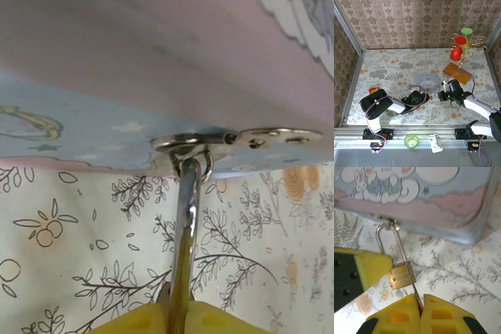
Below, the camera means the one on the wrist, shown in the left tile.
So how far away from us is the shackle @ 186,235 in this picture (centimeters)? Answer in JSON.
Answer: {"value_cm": 7.5}
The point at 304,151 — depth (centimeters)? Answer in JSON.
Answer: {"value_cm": 9.3}
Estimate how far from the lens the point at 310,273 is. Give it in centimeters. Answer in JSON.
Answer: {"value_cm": 25.4}
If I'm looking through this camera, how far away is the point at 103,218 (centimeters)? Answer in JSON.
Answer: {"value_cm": 11.8}
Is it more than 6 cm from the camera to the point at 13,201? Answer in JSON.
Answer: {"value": true}
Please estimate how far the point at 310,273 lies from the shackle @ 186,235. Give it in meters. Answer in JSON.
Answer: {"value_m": 0.212}
